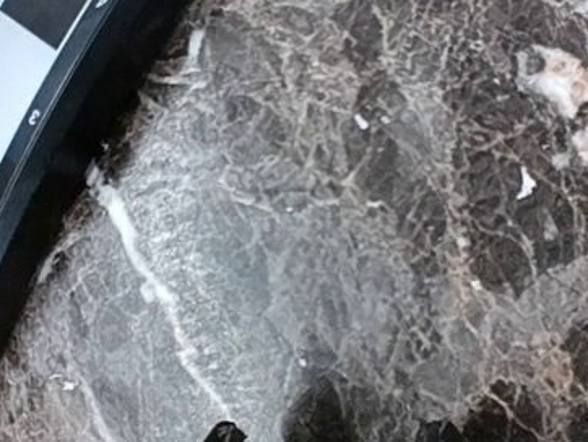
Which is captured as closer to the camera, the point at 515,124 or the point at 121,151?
the point at 515,124

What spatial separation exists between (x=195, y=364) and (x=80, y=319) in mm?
34

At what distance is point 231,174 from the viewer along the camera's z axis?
0.121m

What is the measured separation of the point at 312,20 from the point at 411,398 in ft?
0.271

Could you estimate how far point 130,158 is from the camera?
13.1 centimetres

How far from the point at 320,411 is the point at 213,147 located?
0.061 m

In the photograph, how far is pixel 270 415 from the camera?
0.371ft

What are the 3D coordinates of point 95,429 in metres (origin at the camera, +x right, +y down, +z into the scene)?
(-0.050, 0.053, 0.128)

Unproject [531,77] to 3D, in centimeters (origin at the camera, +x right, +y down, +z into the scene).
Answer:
(4.7, -2.8, 10.1)

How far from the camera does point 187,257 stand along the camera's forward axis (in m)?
0.123

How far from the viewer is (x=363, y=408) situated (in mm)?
107

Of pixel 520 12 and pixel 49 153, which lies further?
pixel 49 153

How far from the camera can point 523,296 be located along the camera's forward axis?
98mm

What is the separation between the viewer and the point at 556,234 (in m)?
0.097

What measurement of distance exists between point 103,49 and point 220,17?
0.029m

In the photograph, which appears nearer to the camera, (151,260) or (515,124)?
(515,124)

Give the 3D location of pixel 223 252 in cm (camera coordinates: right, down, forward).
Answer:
(-1.5, 0.7, 12.0)

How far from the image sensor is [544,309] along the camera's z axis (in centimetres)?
9.7

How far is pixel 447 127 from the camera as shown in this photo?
10.6 cm

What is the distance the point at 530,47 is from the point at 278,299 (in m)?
0.073

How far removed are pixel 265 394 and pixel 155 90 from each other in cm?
7.5
